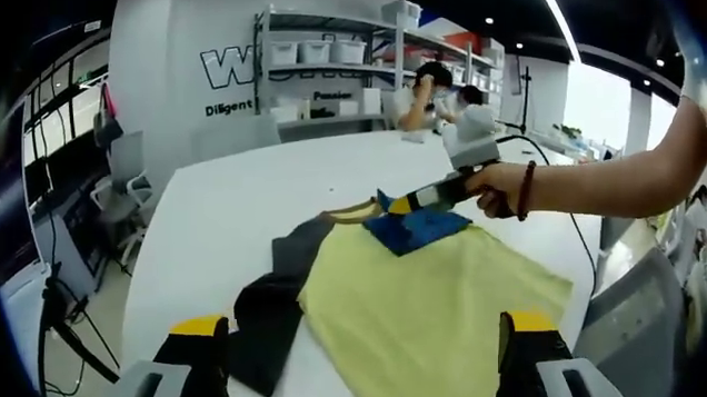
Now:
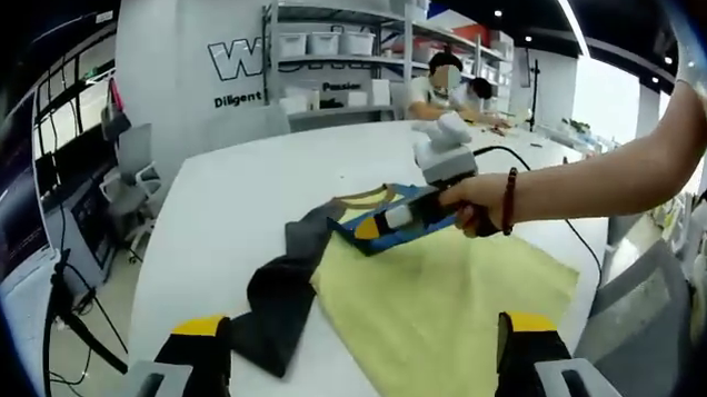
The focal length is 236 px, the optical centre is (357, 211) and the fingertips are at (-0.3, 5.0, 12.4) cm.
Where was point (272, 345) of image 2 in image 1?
[259, 365]
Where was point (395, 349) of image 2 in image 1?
[384, 367]
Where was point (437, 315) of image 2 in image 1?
[428, 331]
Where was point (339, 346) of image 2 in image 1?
[327, 366]
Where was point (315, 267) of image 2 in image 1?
[302, 285]
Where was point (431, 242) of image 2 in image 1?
[422, 257]
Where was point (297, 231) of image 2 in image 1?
[284, 248]
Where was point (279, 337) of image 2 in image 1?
[267, 357]
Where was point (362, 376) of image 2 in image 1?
[351, 395]
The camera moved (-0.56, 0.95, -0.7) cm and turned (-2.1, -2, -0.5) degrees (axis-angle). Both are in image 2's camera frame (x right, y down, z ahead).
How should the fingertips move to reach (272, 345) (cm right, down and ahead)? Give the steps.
Same point in image 1: (259, 365)
Lens distortion: too large to triangulate
Depth by eye: about 19.9 cm
Right of the camera: about -8.6 cm
Down from the camera: about 13.5 cm
From the fingertips = (right, down, depth) - fingertips = (-8.6, 13.5, 19.9) - (-0.3, 5.0, 12.4) = (-8.3, 8.5, 7.5) cm
Would the fingertips close on that exact spot? no
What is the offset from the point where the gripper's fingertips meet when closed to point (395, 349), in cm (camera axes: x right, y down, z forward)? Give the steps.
Same point in image 1: (384, 367)
Lens distortion: too large to triangulate
Depth by eye: about 21.0 cm
Right of the camera: about 3.9 cm
Down from the camera: about 14.1 cm
From the fingertips = (right, down, depth) - fingertips = (3.9, 14.1, 21.0) - (-0.3, 5.0, 12.4) = (4.2, 9.1, 8.6) cm
Would the fingertips close on that exact spot? no
